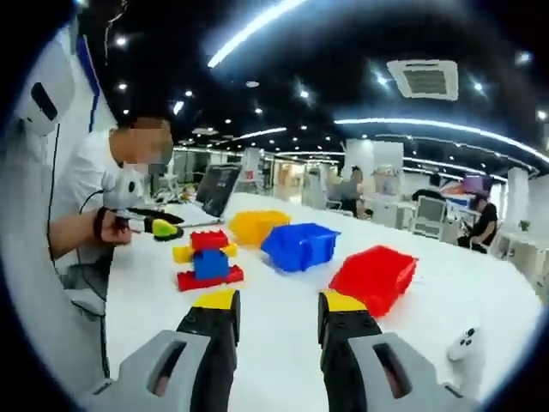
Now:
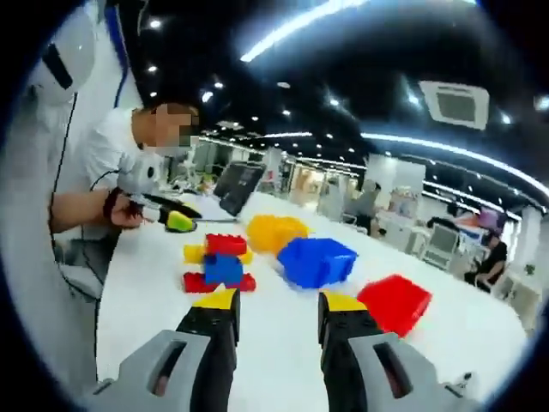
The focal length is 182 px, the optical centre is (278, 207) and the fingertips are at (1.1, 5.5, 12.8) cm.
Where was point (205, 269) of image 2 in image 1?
[195, 266]
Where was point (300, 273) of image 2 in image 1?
[286, 259]
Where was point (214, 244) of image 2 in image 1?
[198, 241]
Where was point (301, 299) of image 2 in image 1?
[289, 284]
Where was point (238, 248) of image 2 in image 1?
[220, 241]
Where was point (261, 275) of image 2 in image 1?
[248, 266]
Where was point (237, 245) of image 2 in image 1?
[218, 239]
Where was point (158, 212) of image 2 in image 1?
[143, 222]
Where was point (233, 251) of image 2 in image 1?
[216, 245]
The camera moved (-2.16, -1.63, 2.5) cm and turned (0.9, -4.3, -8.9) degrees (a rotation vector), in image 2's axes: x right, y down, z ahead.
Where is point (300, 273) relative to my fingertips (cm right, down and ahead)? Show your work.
Same point in image 1: (286, 259)
Lens distortion: too large to triangulate
Depth ~ 35.1 cm
Right of the camera ~ 4.6 cm
Down from the camera ~ 13.4 cm
From the fingertips = (right, down, depth) - fingertips = (4.6, 13.4, 35.1) - (1.1, 5.5, 12.8) = (3.5, 7.9, 22.3) cm
If I closed now, would that point be between the fingertips? no
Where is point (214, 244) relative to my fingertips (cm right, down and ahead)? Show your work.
Same point in image 1: (198, 241)
Lens distortion: small
Without the rotation = (198, 241) rotated by (-0.9, 4.3, 8.9) degrees = (209, 231)
Disparity in y = 231 - 244 = -13 px
Pixels from centre = 231 - 207 = 24 px
Depth = (focal length * move down - pixels from centre * move ahead) / disparity = (182 * (-1.63) - 24 * 2.5) / (-13) = (-296.66 - 60) / (-13) = -356.66 / (-13) = 27.4 cm
Right of the camera ~ -10.2 cm
Down from the camera ~ 5.8 cm
From the fingertips = (right, down, depth) - fingertips = (-10.2, 5.8, 27.4) - (1.1, 5.5, 12.8) = (-11.3, 0.3, 14.6) cm
If I closed now, would that point be between the fingertips? no
